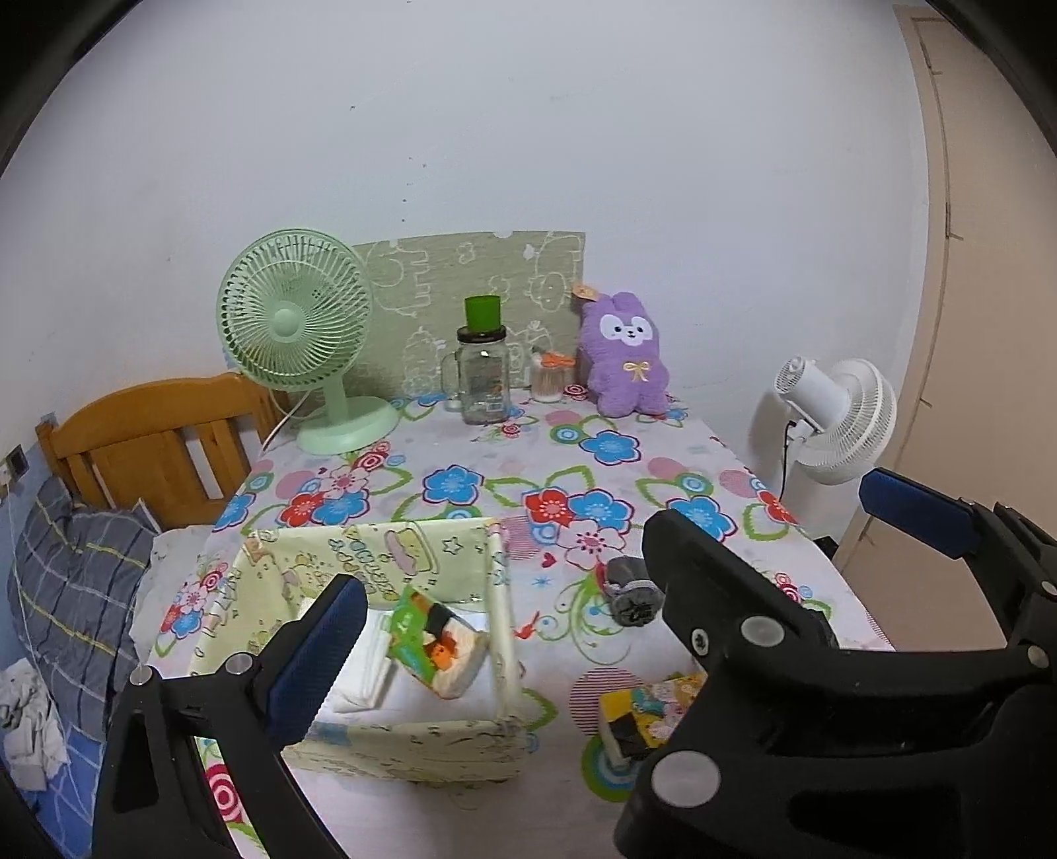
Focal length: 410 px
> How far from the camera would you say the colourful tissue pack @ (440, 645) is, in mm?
It's 249 millimetres away.
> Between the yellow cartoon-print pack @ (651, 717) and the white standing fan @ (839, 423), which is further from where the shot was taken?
That's the white standing fan.
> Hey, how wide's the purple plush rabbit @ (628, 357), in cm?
Roughly 13.8 centimetres.
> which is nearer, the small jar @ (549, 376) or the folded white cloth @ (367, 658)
Going with the folded white cloth.
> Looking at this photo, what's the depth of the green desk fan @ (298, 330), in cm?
Its depth is about 40.7 centimetres.
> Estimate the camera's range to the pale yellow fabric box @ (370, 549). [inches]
Looks like 10.7 inches.
